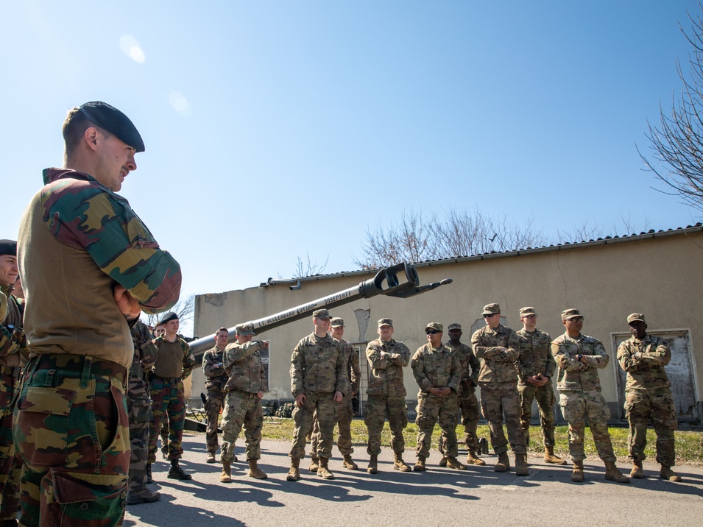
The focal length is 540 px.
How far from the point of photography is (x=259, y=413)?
25.5 ft

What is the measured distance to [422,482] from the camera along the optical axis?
7.09 meters

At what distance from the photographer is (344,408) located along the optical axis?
27.2ft

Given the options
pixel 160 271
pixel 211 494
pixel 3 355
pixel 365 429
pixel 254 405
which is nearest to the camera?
pixel 160 271

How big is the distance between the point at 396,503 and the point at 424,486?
1054 millimetres

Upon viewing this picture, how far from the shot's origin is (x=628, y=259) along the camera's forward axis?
1379 centimetres

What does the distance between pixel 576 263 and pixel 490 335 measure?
6.99 metres

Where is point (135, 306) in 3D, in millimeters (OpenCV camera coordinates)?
(-827, 166, 2082)

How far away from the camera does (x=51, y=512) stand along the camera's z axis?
1.75m

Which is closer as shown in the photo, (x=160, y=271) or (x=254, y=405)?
(x=160, y=271)

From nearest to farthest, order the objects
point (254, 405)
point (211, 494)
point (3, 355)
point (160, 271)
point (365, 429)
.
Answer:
point (160, 271)
point (3, 355)
point (211, 494)
point (254, 405)
point (365, 429)

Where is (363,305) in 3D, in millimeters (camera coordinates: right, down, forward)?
(378, 1346, 17137)

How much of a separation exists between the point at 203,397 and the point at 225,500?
14.6 ft

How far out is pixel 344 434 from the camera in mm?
8384

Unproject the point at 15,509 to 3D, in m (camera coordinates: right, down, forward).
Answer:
(-2.60, 1.90, 4.20)

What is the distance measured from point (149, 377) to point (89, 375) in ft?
20.0

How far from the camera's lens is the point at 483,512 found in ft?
17.9

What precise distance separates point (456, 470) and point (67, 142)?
7.25 metres

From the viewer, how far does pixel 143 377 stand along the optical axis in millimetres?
6455

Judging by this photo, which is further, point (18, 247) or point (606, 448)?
point (606, 448)

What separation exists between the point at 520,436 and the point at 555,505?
6.40ft

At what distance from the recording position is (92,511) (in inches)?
70.0

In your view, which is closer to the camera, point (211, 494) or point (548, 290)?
point (211, 494)
